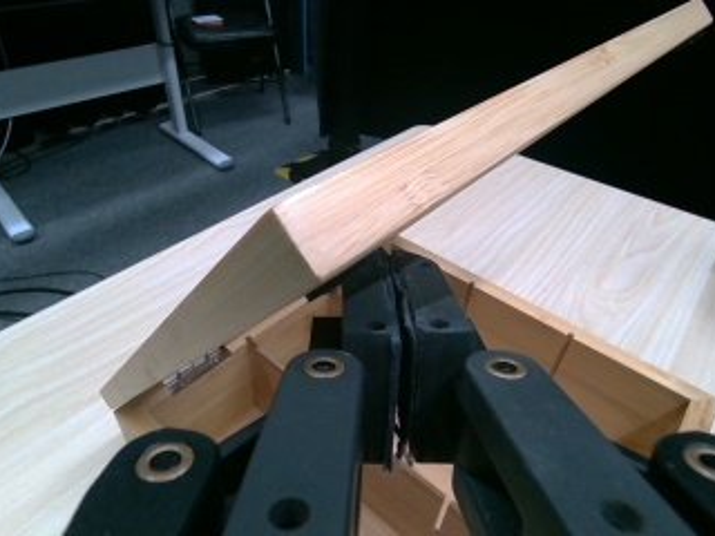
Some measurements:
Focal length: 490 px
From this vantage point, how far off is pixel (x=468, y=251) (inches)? The depth is 19.6 inches.
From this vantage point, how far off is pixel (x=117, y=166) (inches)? The depth is 81.2 inches.
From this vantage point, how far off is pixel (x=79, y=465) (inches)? The depth is 11.8 inches.
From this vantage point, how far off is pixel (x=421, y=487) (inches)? The depth is 9.2 inches.
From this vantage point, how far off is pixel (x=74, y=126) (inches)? The depth is 91.9 inches.
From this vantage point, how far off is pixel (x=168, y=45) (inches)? The depth is 78.4 inches.
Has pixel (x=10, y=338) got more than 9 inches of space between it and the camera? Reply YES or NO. YES.
